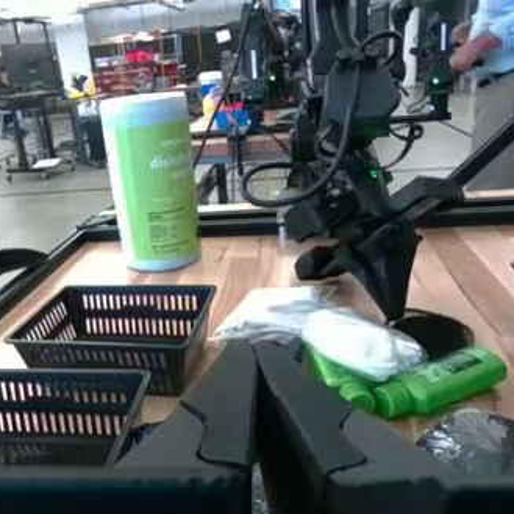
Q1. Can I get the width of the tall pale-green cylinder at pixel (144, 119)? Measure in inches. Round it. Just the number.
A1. 4

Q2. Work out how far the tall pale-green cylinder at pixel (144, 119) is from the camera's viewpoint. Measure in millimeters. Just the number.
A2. 595

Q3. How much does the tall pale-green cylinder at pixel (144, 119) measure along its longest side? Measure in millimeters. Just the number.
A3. 215

